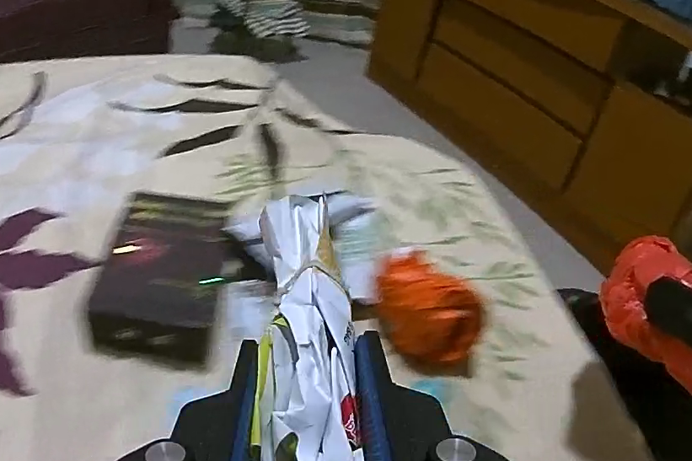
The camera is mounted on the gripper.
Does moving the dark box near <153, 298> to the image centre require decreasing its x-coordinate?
No
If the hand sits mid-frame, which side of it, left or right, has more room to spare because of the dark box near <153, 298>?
Right
